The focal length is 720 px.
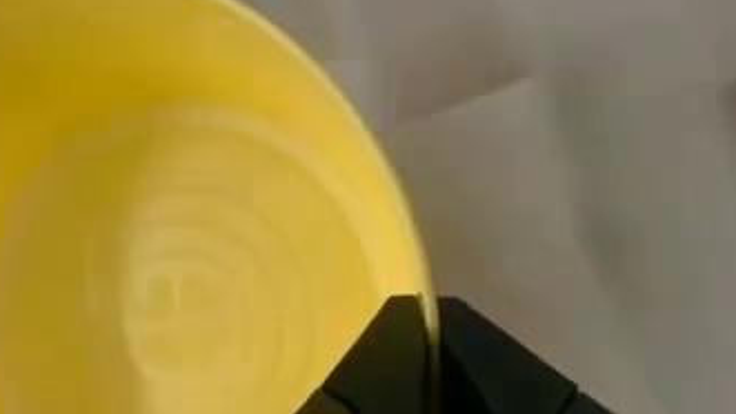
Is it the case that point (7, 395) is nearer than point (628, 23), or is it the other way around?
point (7, 395)

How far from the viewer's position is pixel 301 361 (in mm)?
139

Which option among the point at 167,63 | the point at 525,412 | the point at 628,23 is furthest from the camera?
the point at 628,23

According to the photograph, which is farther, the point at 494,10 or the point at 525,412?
the point at 494,10

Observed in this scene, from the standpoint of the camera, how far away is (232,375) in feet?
0.469

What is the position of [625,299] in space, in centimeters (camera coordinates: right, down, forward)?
(6.7, 2.4, 18.6)

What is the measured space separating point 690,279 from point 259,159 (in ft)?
0.382

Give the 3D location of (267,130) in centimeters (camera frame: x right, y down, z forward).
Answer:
(-1.9, -1.4, 13.7)

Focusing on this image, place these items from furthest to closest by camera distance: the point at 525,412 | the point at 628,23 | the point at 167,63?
the point at 628,23, the point at 167,63, the point at 525,412

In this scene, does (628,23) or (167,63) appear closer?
(167,63)

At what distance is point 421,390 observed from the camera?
3.00 inches

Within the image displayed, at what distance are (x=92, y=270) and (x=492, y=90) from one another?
0.350 ft

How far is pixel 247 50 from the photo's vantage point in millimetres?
116

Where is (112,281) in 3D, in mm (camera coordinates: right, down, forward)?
(-52, 15, 147)

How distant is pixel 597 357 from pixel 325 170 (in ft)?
0.318

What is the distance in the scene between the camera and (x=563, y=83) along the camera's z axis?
0.609 ft

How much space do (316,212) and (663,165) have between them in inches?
3.87

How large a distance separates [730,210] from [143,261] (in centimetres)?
14.3

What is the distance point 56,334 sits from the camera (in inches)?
5.83

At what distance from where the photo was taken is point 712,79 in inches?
7.19

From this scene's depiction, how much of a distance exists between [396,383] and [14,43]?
0.095 m

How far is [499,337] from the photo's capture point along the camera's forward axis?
90 mm

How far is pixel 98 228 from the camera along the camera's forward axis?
146mm
